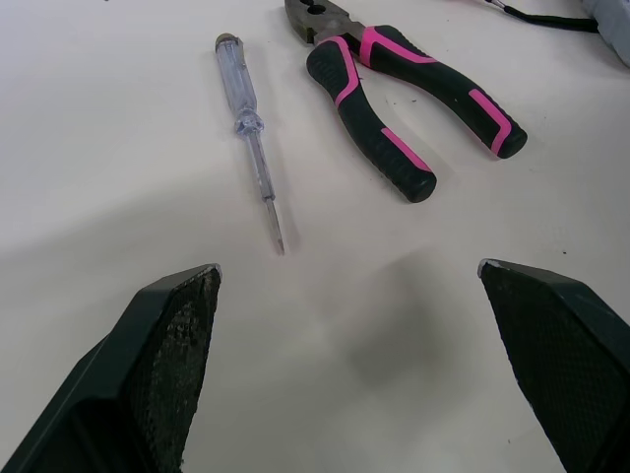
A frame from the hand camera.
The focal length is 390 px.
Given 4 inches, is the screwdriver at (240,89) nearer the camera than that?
no
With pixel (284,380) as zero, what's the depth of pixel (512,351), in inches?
-1.0
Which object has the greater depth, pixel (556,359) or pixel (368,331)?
pixel (368,331)
